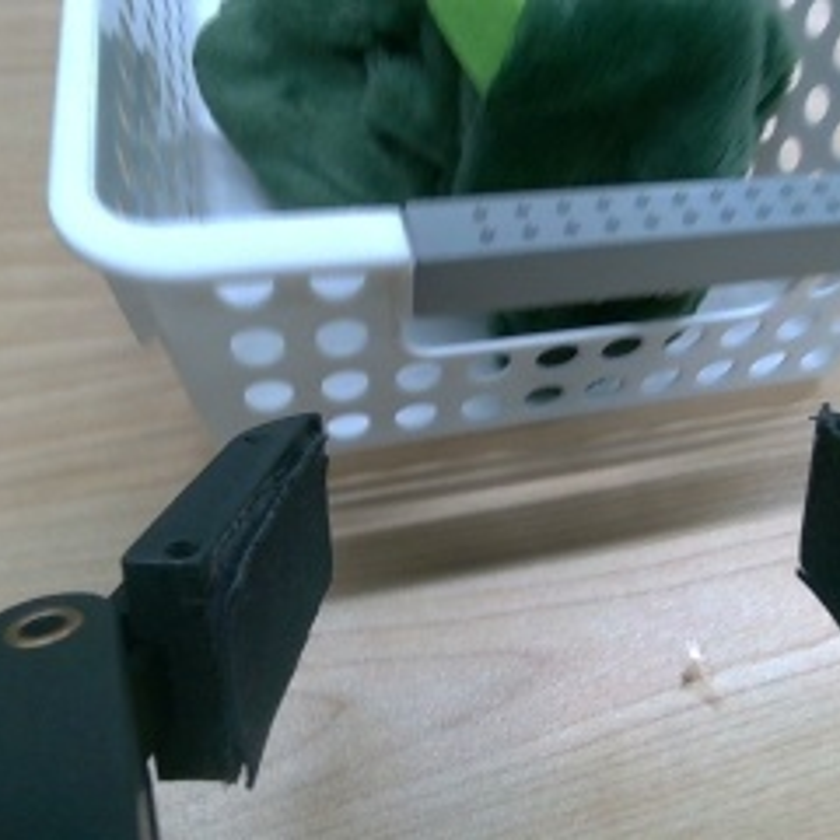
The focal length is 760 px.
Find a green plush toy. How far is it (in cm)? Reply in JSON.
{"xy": [383, 99], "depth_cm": 16.0}
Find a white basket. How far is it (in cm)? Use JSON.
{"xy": [313, 309], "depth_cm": 12.1}
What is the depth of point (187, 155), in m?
0.20
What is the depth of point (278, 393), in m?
0.14
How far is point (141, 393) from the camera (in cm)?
17.8
